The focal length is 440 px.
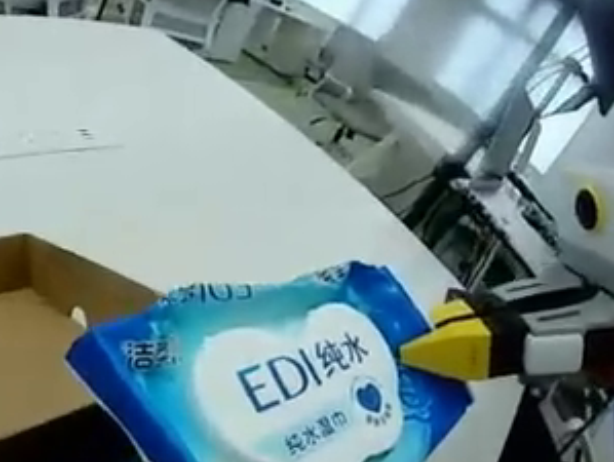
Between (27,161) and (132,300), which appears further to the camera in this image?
(27,161)

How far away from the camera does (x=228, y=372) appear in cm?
13.6

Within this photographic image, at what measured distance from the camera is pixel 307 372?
159 millimetres

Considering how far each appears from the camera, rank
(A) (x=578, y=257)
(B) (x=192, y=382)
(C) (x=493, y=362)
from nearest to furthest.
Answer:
(B) (x=192, y=382) < (C) (x=493, y=362) < (A) (x=578, y=257)

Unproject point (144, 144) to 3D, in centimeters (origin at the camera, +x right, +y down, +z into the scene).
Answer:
(-20.1, -11.5, 51.8)

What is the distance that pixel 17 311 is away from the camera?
0.714 feet

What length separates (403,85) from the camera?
428.1 cm

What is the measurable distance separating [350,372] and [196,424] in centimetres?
8.3

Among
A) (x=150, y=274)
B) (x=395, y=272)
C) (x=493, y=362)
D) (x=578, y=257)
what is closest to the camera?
(x=493, y=362)

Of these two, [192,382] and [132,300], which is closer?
[192,382]

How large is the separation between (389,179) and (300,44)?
8.586ft

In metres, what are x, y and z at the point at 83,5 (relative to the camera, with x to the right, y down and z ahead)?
(-1.252, -1.448, 2.133)

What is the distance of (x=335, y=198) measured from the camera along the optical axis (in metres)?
0.697

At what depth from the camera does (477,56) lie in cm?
390.1

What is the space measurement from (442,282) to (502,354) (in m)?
0.505

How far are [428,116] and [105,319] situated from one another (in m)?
2.639

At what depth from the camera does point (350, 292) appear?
21.8 centimetres

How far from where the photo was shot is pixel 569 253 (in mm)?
237

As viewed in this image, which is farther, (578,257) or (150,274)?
(150,274)

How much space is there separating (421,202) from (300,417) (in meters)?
0.868

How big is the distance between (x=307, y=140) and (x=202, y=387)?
2.500ft

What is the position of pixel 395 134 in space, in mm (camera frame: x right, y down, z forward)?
(479, -510, 2228)

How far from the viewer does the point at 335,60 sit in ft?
14.110
